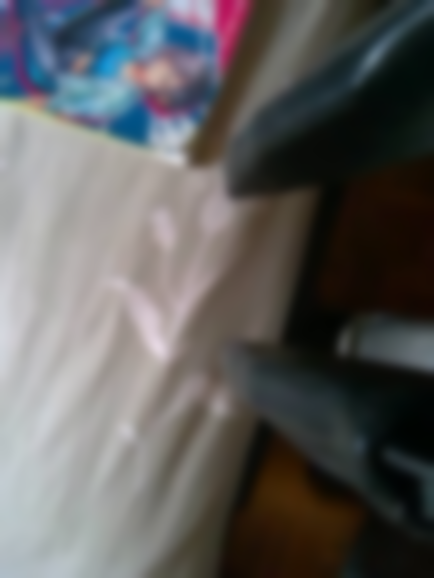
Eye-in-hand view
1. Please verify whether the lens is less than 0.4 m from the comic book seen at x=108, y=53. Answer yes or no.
yes
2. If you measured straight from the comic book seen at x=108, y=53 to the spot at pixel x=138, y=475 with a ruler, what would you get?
0.310 m
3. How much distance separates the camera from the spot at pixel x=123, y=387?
0.266 m
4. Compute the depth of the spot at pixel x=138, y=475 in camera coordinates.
0.267 m
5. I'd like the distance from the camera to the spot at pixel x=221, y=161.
0.258 m
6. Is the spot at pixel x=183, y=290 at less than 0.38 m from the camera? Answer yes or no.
yes
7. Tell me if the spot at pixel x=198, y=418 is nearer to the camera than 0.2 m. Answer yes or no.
no
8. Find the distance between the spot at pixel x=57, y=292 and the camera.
0.273 m
